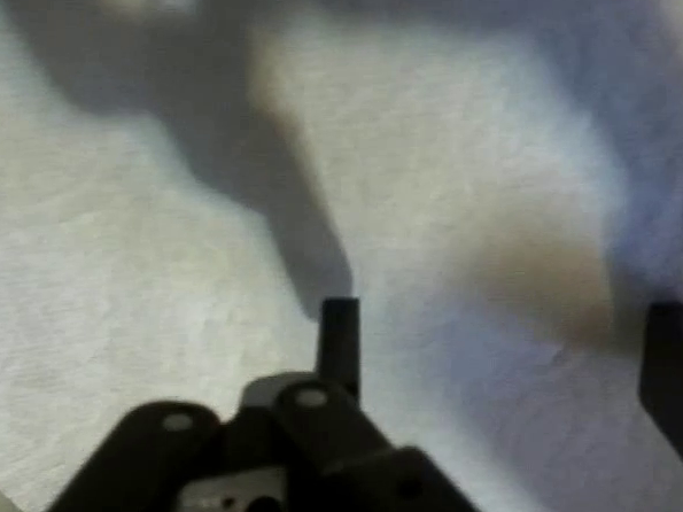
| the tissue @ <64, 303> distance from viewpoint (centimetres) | 18.5 |
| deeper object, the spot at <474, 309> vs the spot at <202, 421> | spot at <474, 309> |
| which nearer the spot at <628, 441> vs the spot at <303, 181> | spot at <303, 181> |
